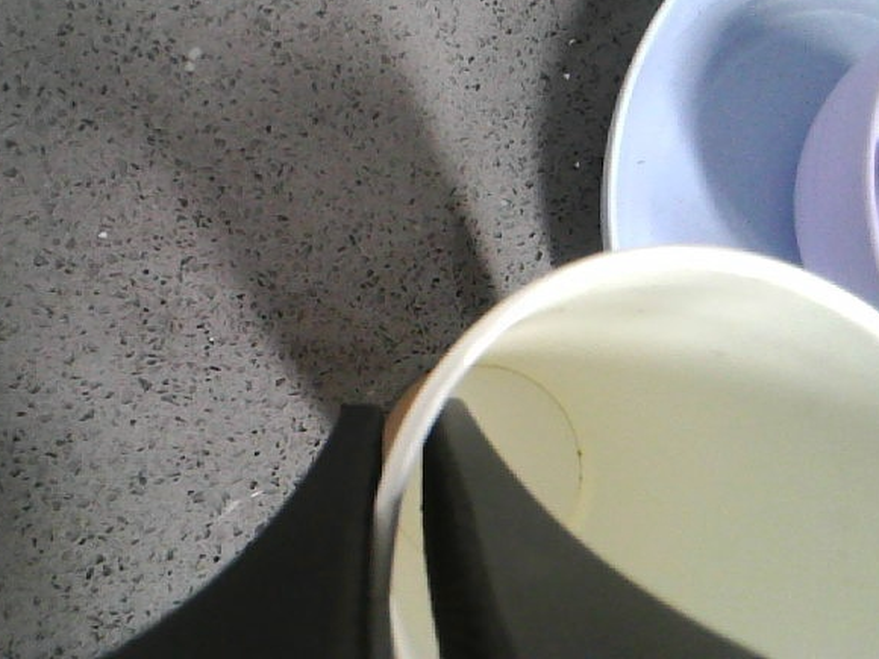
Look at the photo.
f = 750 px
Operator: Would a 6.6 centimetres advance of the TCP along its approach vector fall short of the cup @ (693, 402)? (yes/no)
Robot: No.
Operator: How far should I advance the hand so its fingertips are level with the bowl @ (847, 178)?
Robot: 9.6 centimetres.
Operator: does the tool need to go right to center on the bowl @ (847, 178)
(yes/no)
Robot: Yes.
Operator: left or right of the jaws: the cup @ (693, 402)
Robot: Right.
